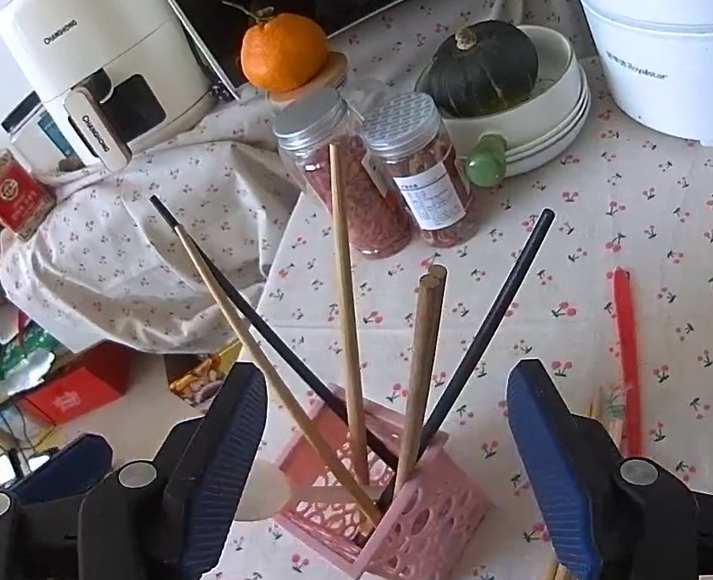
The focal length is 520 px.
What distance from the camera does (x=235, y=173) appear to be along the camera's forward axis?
2.025ft

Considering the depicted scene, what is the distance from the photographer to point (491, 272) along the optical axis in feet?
1.282

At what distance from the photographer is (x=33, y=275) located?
0.682m

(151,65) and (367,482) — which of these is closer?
(367,482)

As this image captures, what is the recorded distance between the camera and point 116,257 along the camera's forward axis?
0.677m

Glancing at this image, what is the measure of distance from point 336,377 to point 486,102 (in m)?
0.252

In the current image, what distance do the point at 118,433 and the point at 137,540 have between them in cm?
105.2

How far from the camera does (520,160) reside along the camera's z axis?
0.403 m

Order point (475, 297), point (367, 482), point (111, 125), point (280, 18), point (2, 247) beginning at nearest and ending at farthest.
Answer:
point (367, 482)
point (475, 297)
point (280, 18)
point (111, 125)
point (2, 247)

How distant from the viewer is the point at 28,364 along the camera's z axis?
823 mm

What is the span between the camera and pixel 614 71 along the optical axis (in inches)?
14.41

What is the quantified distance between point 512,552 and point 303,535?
12.4 centimetres

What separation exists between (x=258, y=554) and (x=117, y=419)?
2.622ft

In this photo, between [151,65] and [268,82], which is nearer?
[268,82]

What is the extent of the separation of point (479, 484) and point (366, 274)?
8.44 inches

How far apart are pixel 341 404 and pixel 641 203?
0.274 metres

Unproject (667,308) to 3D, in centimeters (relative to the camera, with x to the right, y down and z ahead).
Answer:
(20.3, 1.6, 30.1)

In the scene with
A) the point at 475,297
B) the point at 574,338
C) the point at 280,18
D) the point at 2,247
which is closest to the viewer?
the point at 574,338

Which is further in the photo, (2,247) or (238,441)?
(2,247)

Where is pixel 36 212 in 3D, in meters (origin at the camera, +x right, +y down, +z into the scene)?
(-0.494, -0.106, 0.690)

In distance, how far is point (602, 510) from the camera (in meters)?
0.069

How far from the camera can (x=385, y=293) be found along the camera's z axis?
43.1 cm

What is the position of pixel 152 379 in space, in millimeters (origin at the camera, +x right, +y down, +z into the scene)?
(-425, 193, 1028)
